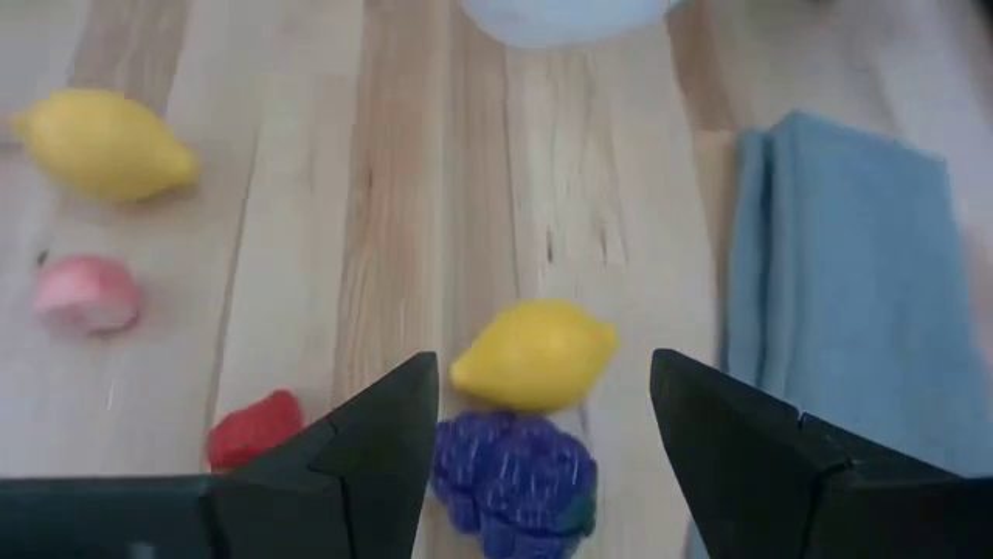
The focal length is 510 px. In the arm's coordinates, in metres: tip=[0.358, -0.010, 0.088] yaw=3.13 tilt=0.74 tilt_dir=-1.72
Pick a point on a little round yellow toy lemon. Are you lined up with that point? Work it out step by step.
Little round yellow toy lemon: pixel (532, 364)
Going straight down, the gripper lands at: (502, 411)
Error right in the image ≈ 0.010 m
Error up in the image ≈ 0.015 m
Image right, in the arm's axes = (cos(yaw), sin(yaw)) = (cos(3.13), sin(3.13)) = (-1.000, 0.012)
Image up, in the arm's axes = (-sin(yaw), cos(yaw)) = (-0.012, -1.000)
Move = error right · image right + error up · image up = 0.010 · (-1.000, 0.012) + 0.015 · (-0.012, -1.000) = (-0.010, -0.015) m
Target = tip + move = (0.358, -0.010) + (-0.010, -0.015) = (0.348, -0.025) m
Distance to move = √((-0.010)² + (-0.015)²) = 0.018 m
Lined up (within 0.02 m)? 0.018 < 0.02, so yes
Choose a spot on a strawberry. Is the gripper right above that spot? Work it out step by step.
Strawberry: pixel (256, 427)
Going straight down, the gripper lands at: (502, 411)
Error right in the image ≈ -0.084 m
Error up in the image ≈ -0.007 m
Image right, in the arm's axes = (cos(yaw), sin(yaw)) = (cos(3.13), sin(3.13)) = (-1.000, 0.012)
Image up, in the arm's axes = (-sin(yaw), cos(yaw)) = (-0.012, -1.000)
Move = error right · image right + error up · image up = -0.084 · (-1.000, 0.012) + (-0.007) · (-0.012, -1.000) = (0.084, 0.006) m
Target = tip + move = (0.358, -0.010) + (0.084, 0.006) = (0.442, -0.004) m
Distance to move = √(0.084² + 0.006²) = 0.084 m
Lined up (within 0.02 m)? 0.084 ≥ 0.02, so no
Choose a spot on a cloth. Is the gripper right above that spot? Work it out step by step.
Cloth: pixel (849, 336)
Going straight down, the gripper lands at: (502, 411)
Error right in the image ≈ 0.151 m
Error up in the image ≈ 0.034 m
Image right, in the arm's axes = (cos(yaw), sin(yaw)) = (cos(3.13), sin(3.13)) = (-1.000, 0.012)
Image up, in the arm's axes = (-sin(yaw), cos(yaw)) = (-0.012, -1.000)
Move = error right · image right + error up · image up = 0.151 · (-1.000, 0.012) + 0.034 · (-0.012, -1.000) = (-0.151, -0.032) m
Target = tip + move = (0.358, -0.010) + (-0.151, -0.032) = (0.207, -0.042) m
Distance to move = √((-0.151)² + (-0.032)²) = 0.154 m
Lined up (within 0.02 m)? 0.154 ≥ 0.02, so no
